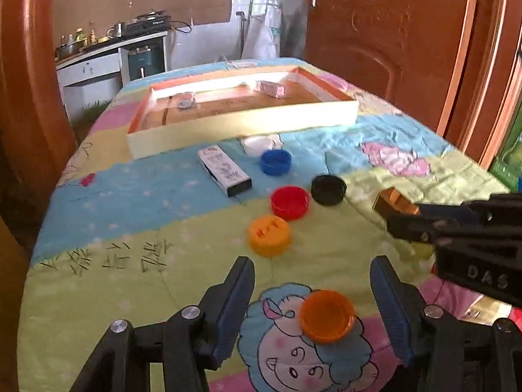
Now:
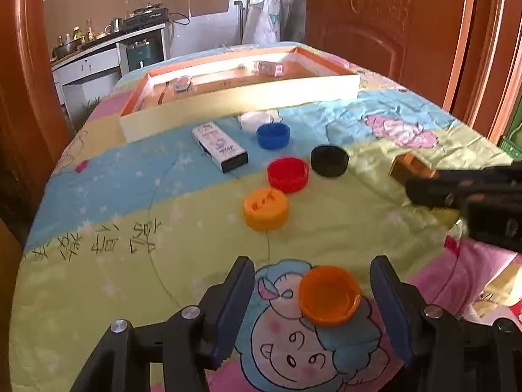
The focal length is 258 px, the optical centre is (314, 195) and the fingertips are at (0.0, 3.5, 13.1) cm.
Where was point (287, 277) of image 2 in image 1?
[290, 299]
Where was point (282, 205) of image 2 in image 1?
[285, 233]
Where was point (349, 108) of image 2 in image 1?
[347, 133]
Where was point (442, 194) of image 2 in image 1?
[420, 232]
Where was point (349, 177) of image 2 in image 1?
[346, 205]
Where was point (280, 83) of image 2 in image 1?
[282, 108]
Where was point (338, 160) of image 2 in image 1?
[336, 189]
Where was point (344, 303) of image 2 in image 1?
[340, 323]
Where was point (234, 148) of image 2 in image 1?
[238, 174]
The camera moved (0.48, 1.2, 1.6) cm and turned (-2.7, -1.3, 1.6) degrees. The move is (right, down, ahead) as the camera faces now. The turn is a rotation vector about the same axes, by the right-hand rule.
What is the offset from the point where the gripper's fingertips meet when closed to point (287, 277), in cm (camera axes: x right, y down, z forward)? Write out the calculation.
In image 1: (290, 299)
Lens distortion: too large to triangulate
Depth by eye ≈ 13.5 cm
Right of the camera ≈ -1.4 cm
Down from the camera ≈ 4.5 cm
From the fingertips = (right, down, depth) - fingertips = (-1.4, 4.5, 13.5) - (0.0, 3.5, 13.1) = (-1.4, 1.0, 0.4) cm
Between the fingers? maybe
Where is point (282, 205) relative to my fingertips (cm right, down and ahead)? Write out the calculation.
In image 1: (285, 233)
Lens distortion: small
Corrected for the turn = (285, 233) rotated by (2.7, 1.3, -1.6) degrees = (292, 221)
Disparity in y = 221 - 205 = 16 px
Pixels from centre = 221 - 195 = 26 px
Depth = (focal length × move down - pixels from centre × move ahead) / disparity = (258 × 1.2 - 26 × 1.6) / 16 = (309.6 - 41.6) / 16 = 268 / 16 = 16.8 cm
Right of the camera = (x - centre x) × depth / focal length = (282 - 314) × 16.8 / 258 = -2.1 cm
Down from the camera = (y - centre y) × depth / focal length = (205 - 195) × 16.8 / 258 = 0.7 cm
From the fingertips = (right, down, depth) - fingertips = (-2.1, 0.7, 16.8) - (0.0, 3.5, 13.1) = (-2.1, -2.8, 3.7) cm
Between the fingers? no
